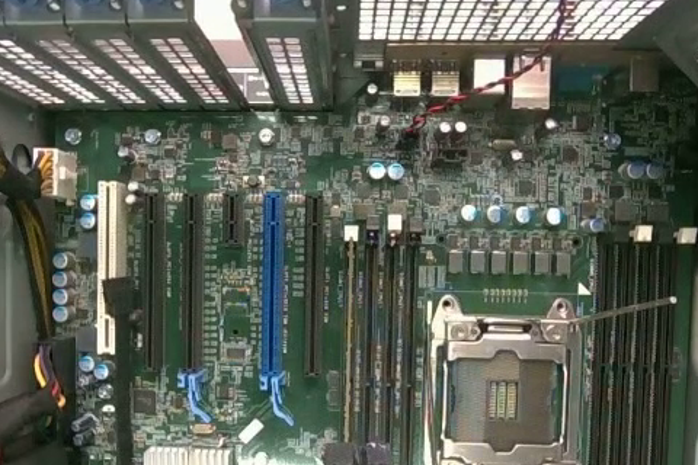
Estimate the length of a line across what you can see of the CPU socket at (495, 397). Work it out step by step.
Real span ≈ 7.6 cm
Edge pixels: (428, 395), (581, 400)
Span in the image = √((581 - 428)² + (400 - 395)²) = 153 px
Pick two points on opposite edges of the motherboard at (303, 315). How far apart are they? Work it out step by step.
Real span ≈ 31.6 cm
Edge pixels: (55, 314), (686, 319)
Span in the image = √((686 - 55)² + (319 - 314)²) = 631 px
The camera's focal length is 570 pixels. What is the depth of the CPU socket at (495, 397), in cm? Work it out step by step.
Depth = focal length · real span / span in the image = 570 · 7.6 / 153 = 28.3 cm
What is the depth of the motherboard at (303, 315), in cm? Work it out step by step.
Depth = focal length · real span / span in the image = 570 · 31.6 / 631 = 28.5 cm
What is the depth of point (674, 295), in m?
0.276
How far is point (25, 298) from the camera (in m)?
0.285
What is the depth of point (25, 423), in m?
0.238
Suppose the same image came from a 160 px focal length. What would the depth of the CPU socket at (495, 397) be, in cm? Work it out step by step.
Depth = focal length · real span / span in the image = 160 · 7.6 / 153 = 7.9 cm
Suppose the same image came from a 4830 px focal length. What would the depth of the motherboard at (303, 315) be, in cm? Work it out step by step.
Depth = focal length · real span / span in the image = 4830 · 31.6 / 631 = 241.9 cm
